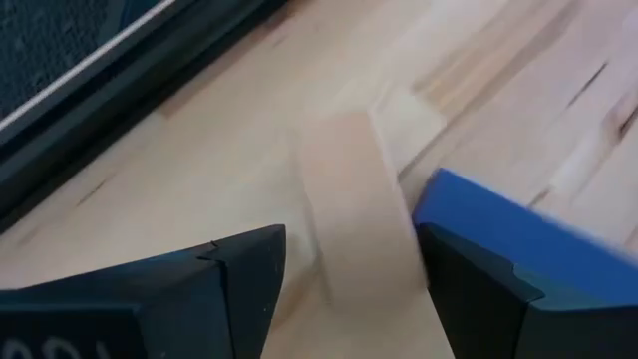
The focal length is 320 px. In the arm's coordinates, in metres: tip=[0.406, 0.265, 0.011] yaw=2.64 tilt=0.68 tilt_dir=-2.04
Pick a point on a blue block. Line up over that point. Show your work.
Blue block: pixel (518, 234)
Going straight down, the gripper lands at: (352, 239)
Error right in the picture ≈ 0.055 m
Error up in the picture ≈ 0.001 m
Picture right, in the arm's axes = (cos(yaw), sin(yaw)) = (cos(2.64), sin(2.64)) = (-0.877, 0.481)
Picture up, in the arm's axes = (-sin(yaw), cos(yaw)) = (-0.481, -0.877)
Move = error right * picture right + error up * picture up = 0.055 * (-0.877, 0.481) + 0.001 * (-0.481, -0.877) = (-0.049, 0.026) m
Target = tip + move = (0.406, 0.265) + (-0.049, 0.026) = (0.357, 0.291) m
Length of the move = sqrt((-0.049)^2 + 0.026^2) = 0.055 m
Lined up before the move (within 0.02 m)? 0.055 >= 0.02, so no
